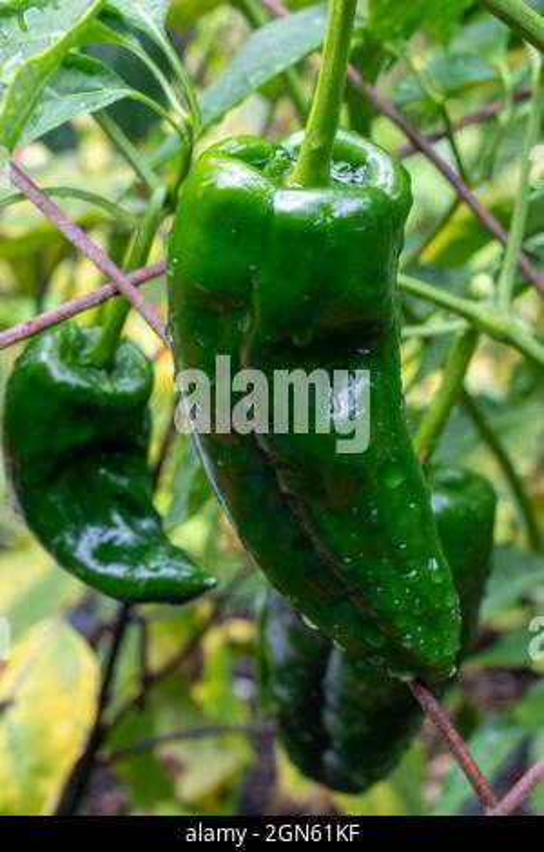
**Question:** In terms of distance to the camera, which is greater: the dark green pepper seen at (316, 319) or the pepper stem seen at (131, 263)? Answer in a sentence.
**Answer:** When the dark green pepper seen at (316, 319) and the pepper stem seen at (131, 263) are compared by camera distance, the farther is the pepper stem.

**Question:** Teleop here, how wide is the pepper stem seen at (131, 263) so I can set the jaws in m? Answer in a sentence.
**Answer:** The pepper stem seen at (131, 263) is roughly 0.008 m across.

**Question:** how wide the dark green pepper seen at (316, 319) is in m? Answer in a sentence.
**Answer:** The breadth of the dark green pepper seen at (316, 319) is about 0.044 m.

**Question:** whats closer to the camera the smaller green pepper seen at (347, 686) or the green leaf seen at (75, 93)
Answer in a sentence.
**Answer:** Of the green leaf seen at (75, 93) and the smaller green pepper seen at (347, 686), the one nearer the lens is the green leaf.

